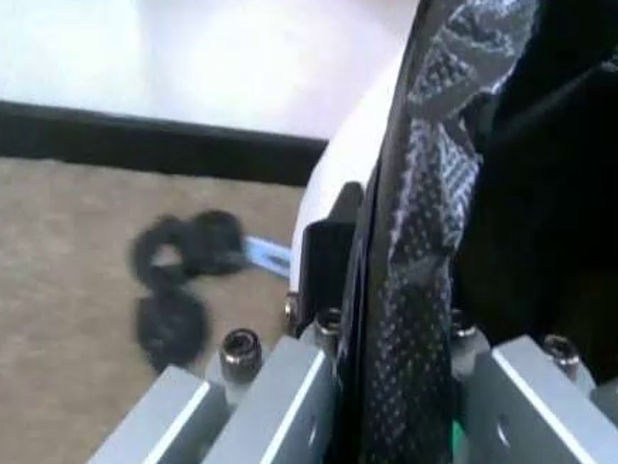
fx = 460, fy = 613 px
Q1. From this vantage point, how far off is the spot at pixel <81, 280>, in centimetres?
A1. 41.0 centimetres.

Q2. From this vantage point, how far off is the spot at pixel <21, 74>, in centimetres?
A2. 39.6 centimetres.

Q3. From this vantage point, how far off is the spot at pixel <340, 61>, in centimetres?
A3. 43.3 centimetres.

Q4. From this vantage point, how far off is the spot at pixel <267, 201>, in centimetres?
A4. 50.6 centimetres.

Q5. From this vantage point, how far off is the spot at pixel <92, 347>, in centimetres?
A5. 38.6 centimetres.

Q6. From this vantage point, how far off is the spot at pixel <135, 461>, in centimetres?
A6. 6.8 centimetres.

